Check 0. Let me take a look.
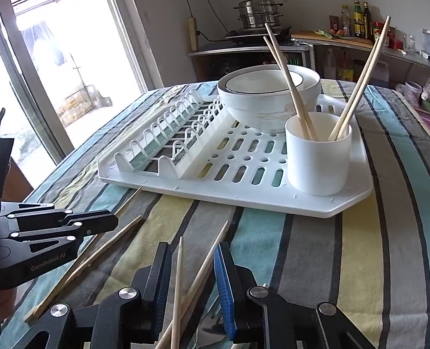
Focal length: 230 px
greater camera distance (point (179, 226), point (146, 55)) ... point (146, 55)
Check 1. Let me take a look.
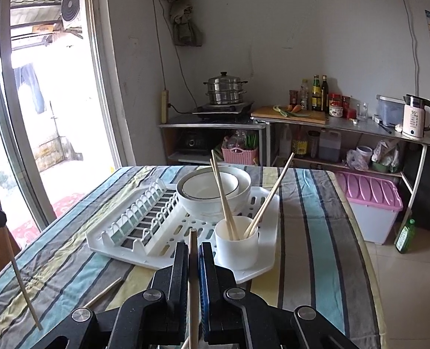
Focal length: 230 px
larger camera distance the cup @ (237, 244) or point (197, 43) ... point (197, 43)
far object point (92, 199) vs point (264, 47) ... point (264, 47)
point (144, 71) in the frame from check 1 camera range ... 52.6 in
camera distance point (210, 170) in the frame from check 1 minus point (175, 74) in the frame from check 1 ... -42.7 in
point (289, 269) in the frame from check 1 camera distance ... 13.5 in
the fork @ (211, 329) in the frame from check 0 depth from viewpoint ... 5.6 in
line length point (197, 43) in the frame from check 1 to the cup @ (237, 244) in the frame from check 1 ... 69.0 in
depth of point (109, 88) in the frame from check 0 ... 87.3 in
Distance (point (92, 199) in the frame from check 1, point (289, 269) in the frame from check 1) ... 22.3 in
